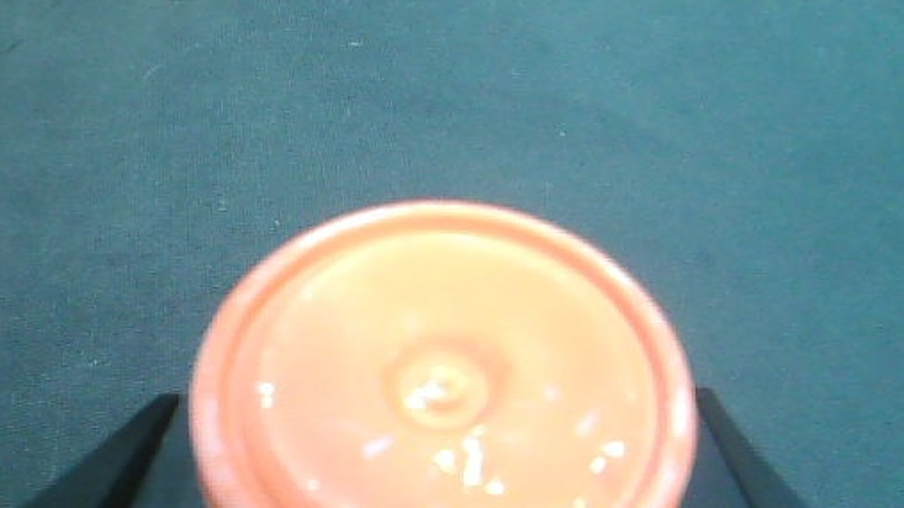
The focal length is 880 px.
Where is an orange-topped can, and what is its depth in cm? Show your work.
Pixel: (443, 398)
Edges: (193, 433), (694, 433)
Span in pixels = 694 - 193 = 501 px
True span ≈ 4.6 cm
Distance = focal length * true span / span in pixels = 880 * 4.6 / 501 = 8.1 cm
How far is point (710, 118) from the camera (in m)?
0.634
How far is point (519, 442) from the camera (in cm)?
8.0
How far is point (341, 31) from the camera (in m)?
0.676
